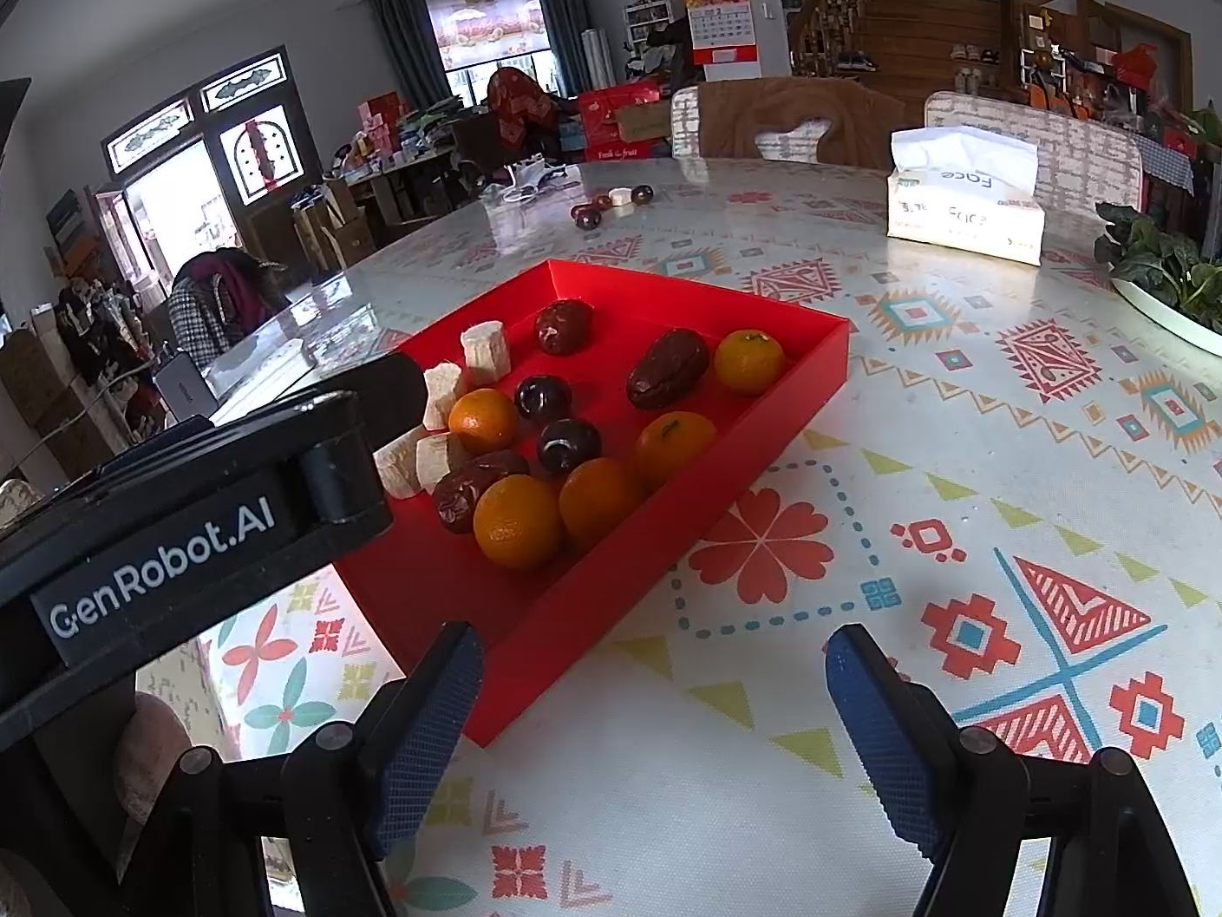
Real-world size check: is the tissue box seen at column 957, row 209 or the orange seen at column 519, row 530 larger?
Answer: the tissue box
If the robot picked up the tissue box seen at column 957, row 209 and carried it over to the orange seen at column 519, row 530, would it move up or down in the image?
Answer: down
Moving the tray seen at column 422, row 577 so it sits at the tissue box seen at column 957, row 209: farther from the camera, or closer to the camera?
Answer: farther
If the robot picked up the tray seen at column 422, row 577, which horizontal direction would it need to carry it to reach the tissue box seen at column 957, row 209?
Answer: right
